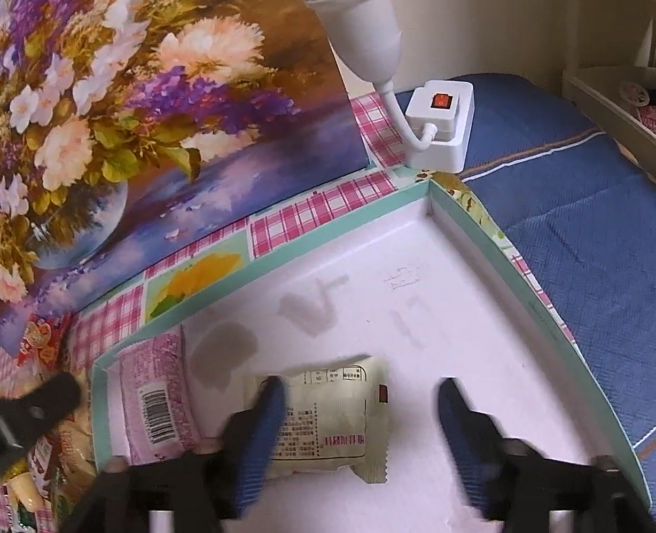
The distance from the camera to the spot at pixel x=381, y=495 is 5.2 inches.
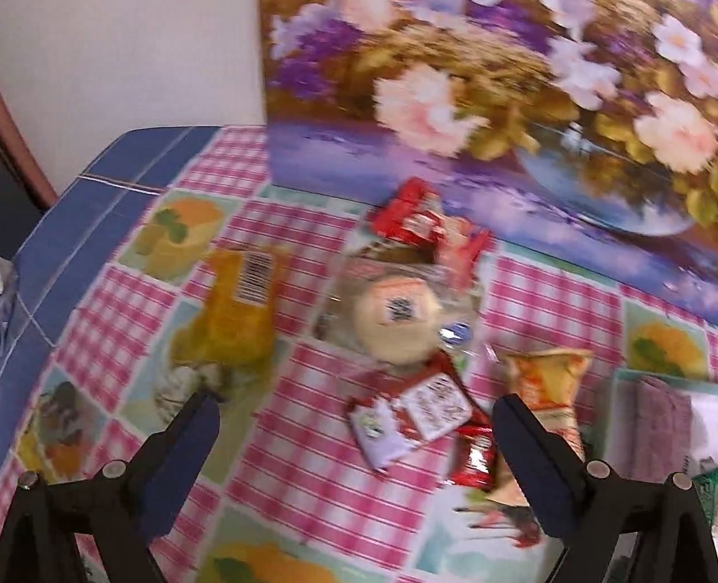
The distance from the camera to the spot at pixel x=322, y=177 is 12.3 inches.
